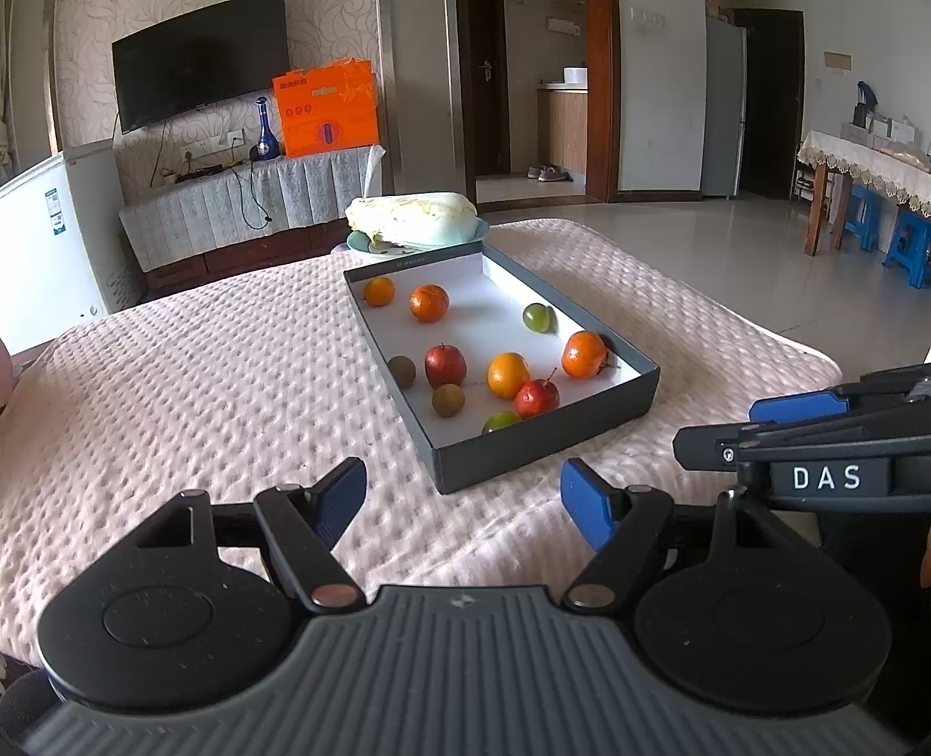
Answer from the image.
Q: Would the lens need a shorter focus distance for the red fruit @ (444, 363) than for the cabbage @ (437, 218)?
A: yes
Q: With a dark bar growing down from the image's top, would the red fruit @ (444, 363) stay uncovered longer than the cabbage?
A: yes
Q: If this photo were converted to a disparity image with closer points shown lighter, which would be lighter, the cabbage or the red fruit @ (444, 363)?
A: the red fruit
